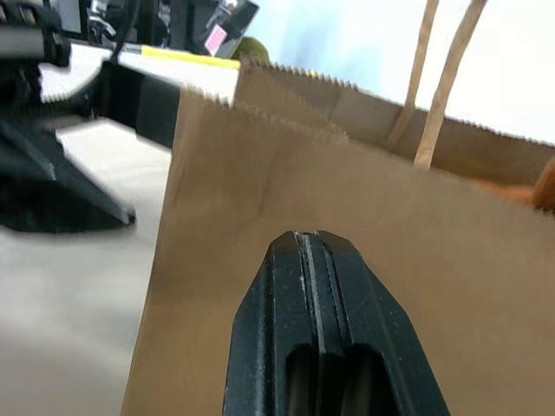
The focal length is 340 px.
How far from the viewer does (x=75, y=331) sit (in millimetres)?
169

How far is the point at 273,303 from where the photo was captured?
62 mm

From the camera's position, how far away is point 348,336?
0.058 meters

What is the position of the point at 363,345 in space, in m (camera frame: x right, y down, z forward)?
(0.015, 0.023, 0.057)

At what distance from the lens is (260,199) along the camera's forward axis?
10.4cm

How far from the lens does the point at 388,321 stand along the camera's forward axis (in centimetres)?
6.4

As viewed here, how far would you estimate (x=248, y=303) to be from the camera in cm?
6.6

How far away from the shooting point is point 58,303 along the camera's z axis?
0.591 ft

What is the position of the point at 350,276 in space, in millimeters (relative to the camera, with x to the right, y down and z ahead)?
(16, 14, 69)

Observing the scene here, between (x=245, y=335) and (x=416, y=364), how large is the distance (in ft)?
0.098

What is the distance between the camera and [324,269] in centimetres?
7.0

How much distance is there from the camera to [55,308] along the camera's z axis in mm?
178

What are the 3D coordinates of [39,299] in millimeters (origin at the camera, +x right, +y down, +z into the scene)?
(-124, 48, 180)
